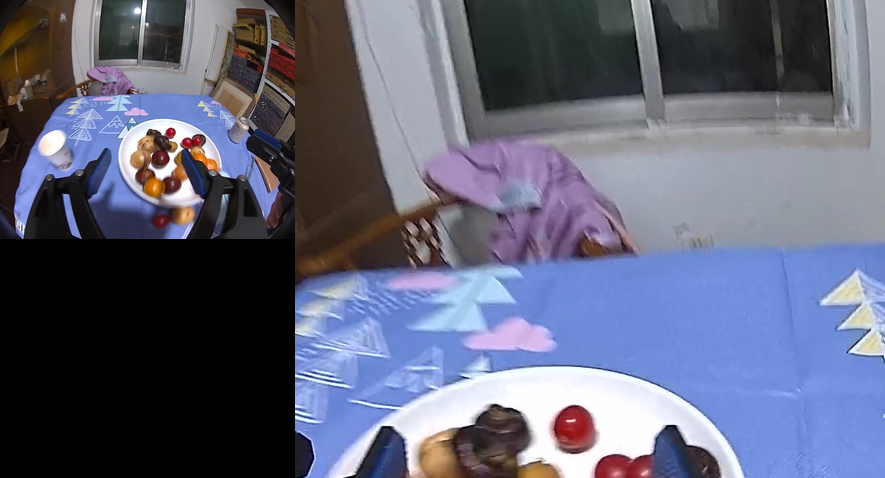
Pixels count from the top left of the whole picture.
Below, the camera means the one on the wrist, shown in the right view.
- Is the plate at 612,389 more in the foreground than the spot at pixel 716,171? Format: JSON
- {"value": true}
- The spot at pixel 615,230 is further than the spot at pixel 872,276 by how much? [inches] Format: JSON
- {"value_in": 19.2}
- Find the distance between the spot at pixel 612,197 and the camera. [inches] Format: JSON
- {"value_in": 55.4}
